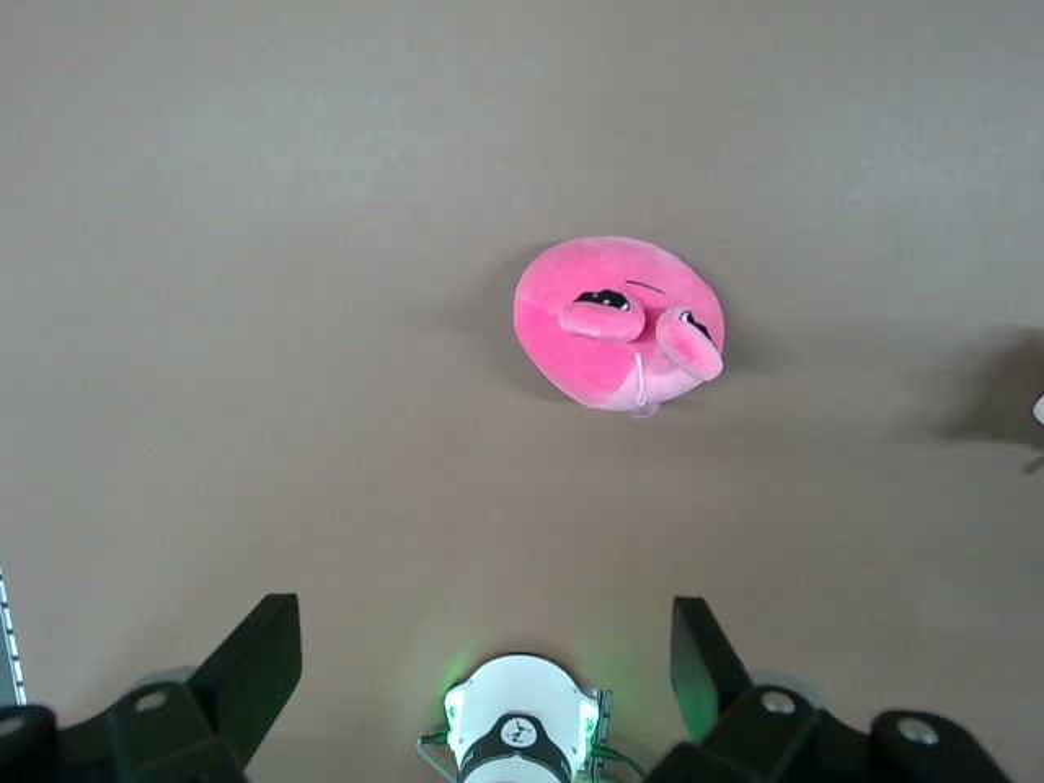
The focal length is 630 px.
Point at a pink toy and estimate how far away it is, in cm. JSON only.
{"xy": [617, 322], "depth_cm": 44.8}
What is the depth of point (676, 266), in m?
0.548
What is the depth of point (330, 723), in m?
0.783
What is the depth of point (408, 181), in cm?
60.9
